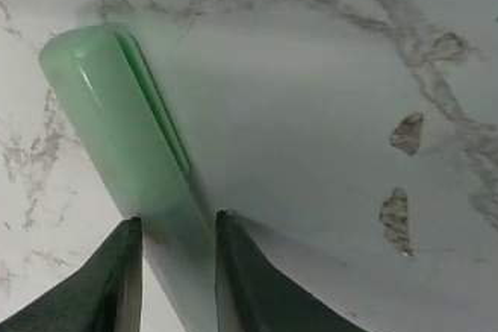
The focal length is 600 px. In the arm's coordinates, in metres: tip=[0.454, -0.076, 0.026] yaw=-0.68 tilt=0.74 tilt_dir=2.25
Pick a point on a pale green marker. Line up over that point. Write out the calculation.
Pale green marker: pixel (94, 67)
Going straight down, the gripper lands at: (182, 221)
Gap right in the picture ≈ -0.023 m
Gap up in the picture ≈ 0.038 m
Picture right, in the arm's axes = (cos(yaw), sin(yaw)) = (cos(-0.68), sin(-0.68)) = (0.778, -0.629)
Picture up, in the arm's axes = (-sin(yaw), cos(yaw)) = (0.629, 0.778)
Move = gap right × picture right + gap up × picture up = -0.023 × (0.778, -0.629) + 0.038 × (0.629, 0.778) = (0.006, 0.044) m
New position = tip + move = (0.454, -0.076) + (0.006, 0.044) = (0.460, -0.032) m
Distance to move = √(0.006² + 0.044²) = 0.044 m
Lined up already (within 0.02 m)? 0.044 ≥ 0.02, so no
